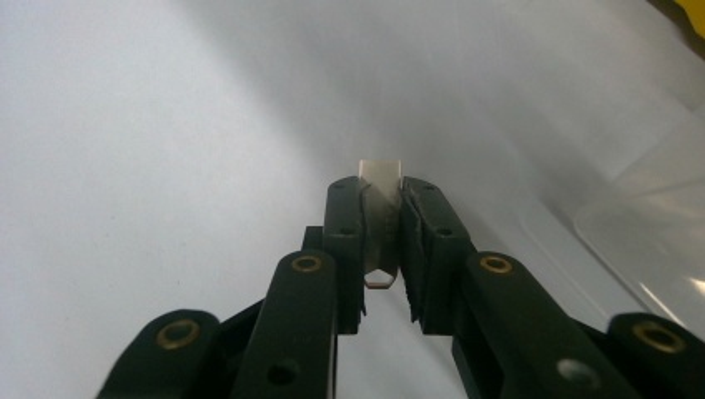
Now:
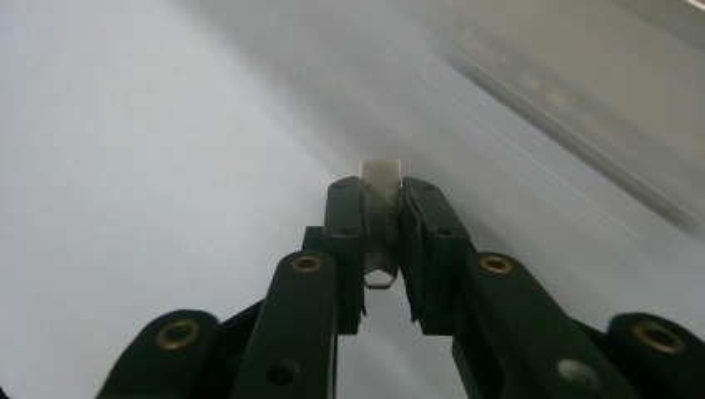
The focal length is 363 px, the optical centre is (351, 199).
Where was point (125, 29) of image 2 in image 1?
[179, 99]
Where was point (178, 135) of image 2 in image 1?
[238, 246]
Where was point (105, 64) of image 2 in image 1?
[155, 141]
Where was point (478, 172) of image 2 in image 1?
hidden
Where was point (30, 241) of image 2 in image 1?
[73, 348]
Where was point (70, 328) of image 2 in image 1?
out of view
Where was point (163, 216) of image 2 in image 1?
hidden
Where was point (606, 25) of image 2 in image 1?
out of view
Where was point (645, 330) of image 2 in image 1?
on the gripper
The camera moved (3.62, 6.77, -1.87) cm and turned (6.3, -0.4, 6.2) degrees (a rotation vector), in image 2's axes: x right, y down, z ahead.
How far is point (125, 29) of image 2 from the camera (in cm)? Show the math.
In image 1: (179, 99)
Lens distortion: small
Corrected for the turn = (179, 99) rotated by (-6.3, 0.4, -6.2) degrees = (178, 159)
Disparity in y = 159 - 29 = 130 px
Pixels from centre = 159 - 199 = -40 px
Depth = (focal length * move down - pixels from centre * move ahead) / disparity = (363 * 6.77 - (-40) * (-1.87)) / 130 = (2457.51 - 74.8) / 130 = 2382.71 / 130 = 18.3 cm
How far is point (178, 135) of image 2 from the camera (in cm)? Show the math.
In image 1: (238, 246)
Lens distortion: small
Corrected for the turn = (238, 246) rotated by (-6.3, 0.4, -6.2) degrees = (246, 299)
Disparity in y = 299 - 135 = 164 px
Pixels from centre = 299 - 199 = 100 px
Depth = (focal length * move down - pixels from centre * move ahead) / disparity = (363 * 6.77 - 100 * (-1.87)) / 164 = (2457.51 - (-187)) / 164 = 2644.51 / 164 = 16.1 cm
